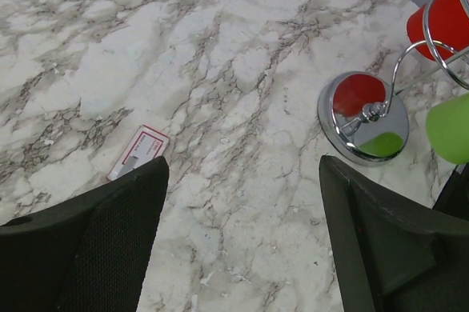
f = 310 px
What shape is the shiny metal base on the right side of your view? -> Round, like a disc
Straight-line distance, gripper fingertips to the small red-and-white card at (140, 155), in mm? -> 228 mm
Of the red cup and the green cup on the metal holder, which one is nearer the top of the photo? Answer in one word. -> Red
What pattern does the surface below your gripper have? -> Grey marble-like veining
